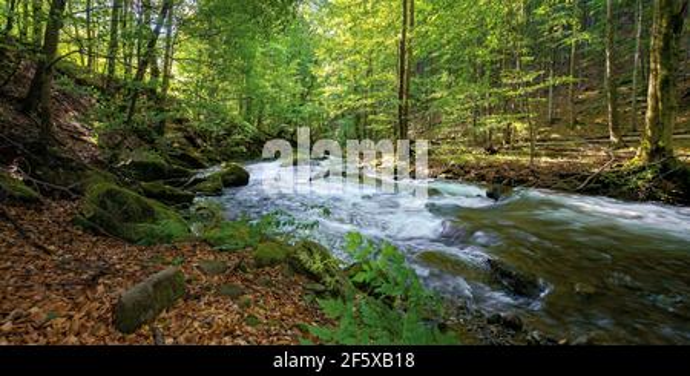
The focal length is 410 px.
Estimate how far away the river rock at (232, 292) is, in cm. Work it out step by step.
Endpoints: (219, 286), (243, 294)
Physical size ≈ 28.2 cm
Size in pixels = √((243 − 219)² + (294 − 286)²) = 25 px
Distance from the camera = focal length × physical size ÷ size in pixels = 410 × 28.2 ÷ 25 = 462.5 cm
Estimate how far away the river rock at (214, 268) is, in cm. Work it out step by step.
Endpoints: (198, 268), (228, 266)
Physical size ≈ 38.0 cm
Size in pixels = √((228 − 198)² + (268 − 266)²) = 30 px
Distance from the camera = focal length × physical size ÷ size in pixels = 410 × 38.0 ÷ 30 = 519.3 cm
